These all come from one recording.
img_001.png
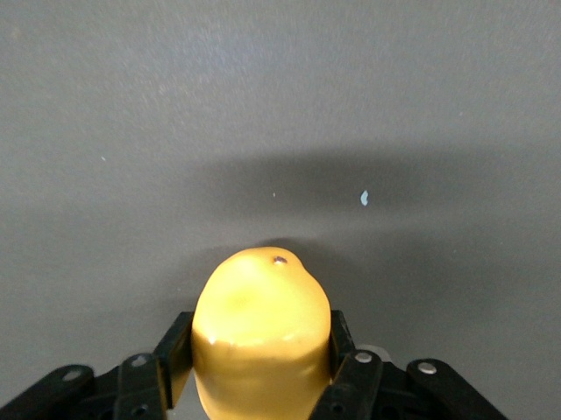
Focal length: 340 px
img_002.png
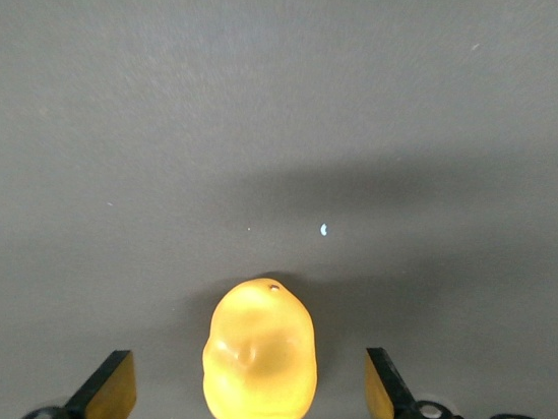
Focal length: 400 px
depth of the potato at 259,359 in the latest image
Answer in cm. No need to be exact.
~19 centimetres
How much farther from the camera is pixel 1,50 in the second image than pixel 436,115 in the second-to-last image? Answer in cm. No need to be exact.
6 centimetres
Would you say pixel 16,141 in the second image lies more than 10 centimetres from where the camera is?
yep
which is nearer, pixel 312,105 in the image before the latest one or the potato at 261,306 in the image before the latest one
the potato at 261,306 in the image before the latest one
